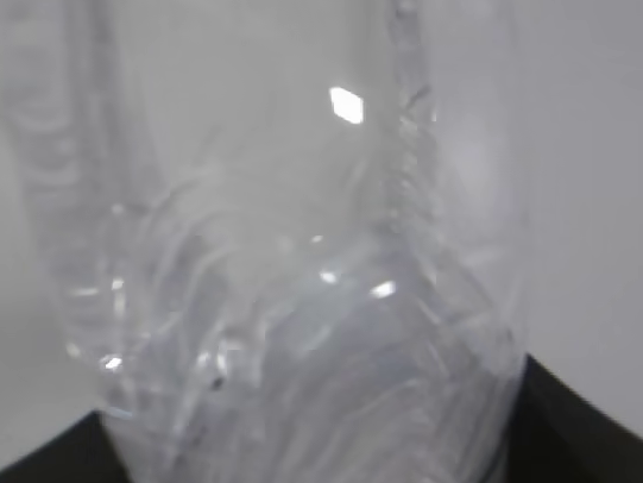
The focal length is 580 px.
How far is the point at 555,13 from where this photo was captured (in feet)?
1.01

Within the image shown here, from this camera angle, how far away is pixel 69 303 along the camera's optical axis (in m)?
0.24

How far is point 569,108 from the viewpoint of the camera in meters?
0.30

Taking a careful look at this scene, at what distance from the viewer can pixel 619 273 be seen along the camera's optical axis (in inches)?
11.52

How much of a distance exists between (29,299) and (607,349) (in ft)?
0.89

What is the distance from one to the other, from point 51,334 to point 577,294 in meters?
0.25

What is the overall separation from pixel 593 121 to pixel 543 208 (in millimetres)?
51

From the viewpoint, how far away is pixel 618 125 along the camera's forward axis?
11.46 inches

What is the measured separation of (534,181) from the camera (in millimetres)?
314

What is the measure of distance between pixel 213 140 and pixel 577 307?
204 millimetres

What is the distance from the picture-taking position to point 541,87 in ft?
1.02

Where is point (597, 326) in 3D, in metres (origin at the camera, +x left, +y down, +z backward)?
(-0.143, 0.044, -0.300)

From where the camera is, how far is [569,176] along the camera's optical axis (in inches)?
12.00

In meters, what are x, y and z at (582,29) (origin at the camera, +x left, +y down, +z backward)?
(-0.136, -0.110, -0.299)

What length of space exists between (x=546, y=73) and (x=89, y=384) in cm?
27.6

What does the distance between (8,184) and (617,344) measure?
0.939ft

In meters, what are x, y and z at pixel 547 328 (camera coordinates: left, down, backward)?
(-0.123, 0.047, -0.314)

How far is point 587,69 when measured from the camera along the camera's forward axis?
0.30 metres
